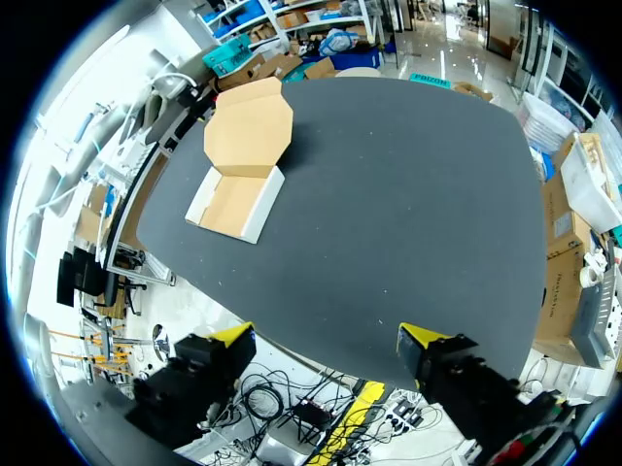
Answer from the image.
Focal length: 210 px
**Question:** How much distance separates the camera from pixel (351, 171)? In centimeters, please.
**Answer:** 34.4 centimeters.

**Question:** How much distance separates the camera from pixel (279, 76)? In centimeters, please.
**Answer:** 135.9 centimeters.

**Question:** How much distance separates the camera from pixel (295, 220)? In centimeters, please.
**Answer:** 34.3 centimeters.

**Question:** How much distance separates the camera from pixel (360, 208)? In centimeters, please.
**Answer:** 31.9 centimeters.

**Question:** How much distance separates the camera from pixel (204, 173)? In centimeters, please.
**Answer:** 48.0 centimeters.

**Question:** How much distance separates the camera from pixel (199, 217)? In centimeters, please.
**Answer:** 41.2 centimeters.

